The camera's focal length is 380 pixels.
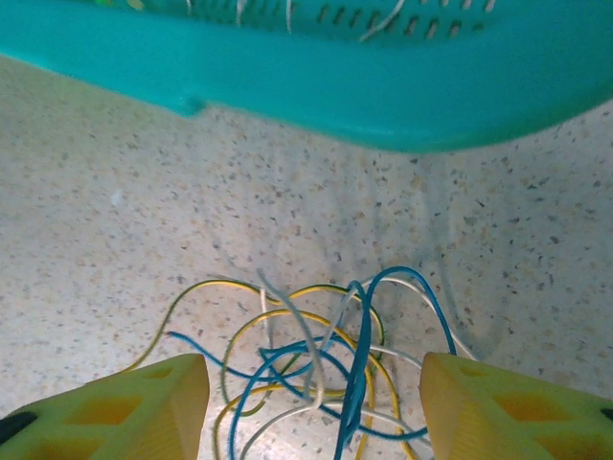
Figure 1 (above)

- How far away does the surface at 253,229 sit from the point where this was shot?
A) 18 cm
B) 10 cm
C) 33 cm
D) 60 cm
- A
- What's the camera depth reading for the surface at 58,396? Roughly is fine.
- 7 cm
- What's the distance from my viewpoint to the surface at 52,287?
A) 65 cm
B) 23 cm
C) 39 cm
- B
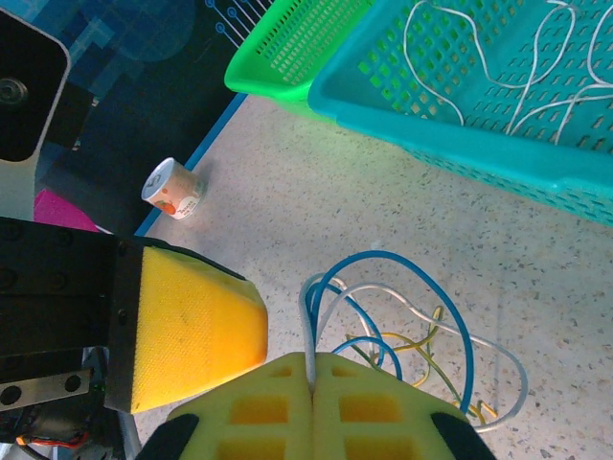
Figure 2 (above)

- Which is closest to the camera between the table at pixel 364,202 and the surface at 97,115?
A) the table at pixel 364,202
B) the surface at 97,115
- A
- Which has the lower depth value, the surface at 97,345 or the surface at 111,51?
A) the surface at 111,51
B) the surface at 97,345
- B
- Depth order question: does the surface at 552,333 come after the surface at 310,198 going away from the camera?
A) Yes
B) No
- B
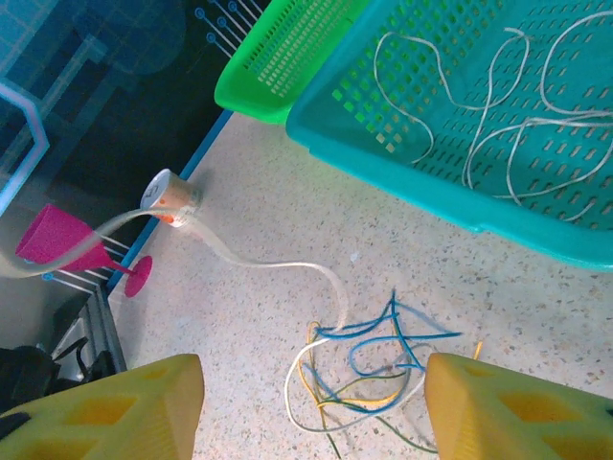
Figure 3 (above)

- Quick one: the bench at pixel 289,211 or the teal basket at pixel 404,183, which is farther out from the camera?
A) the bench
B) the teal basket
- A
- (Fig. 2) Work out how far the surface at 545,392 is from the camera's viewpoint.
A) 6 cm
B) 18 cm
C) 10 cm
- B
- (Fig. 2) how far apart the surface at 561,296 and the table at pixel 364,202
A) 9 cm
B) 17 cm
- B
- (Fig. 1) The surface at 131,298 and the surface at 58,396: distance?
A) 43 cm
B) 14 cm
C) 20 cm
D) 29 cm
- B
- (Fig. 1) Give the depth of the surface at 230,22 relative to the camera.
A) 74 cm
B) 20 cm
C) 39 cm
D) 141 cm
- B
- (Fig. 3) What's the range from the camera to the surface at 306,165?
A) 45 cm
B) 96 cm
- A
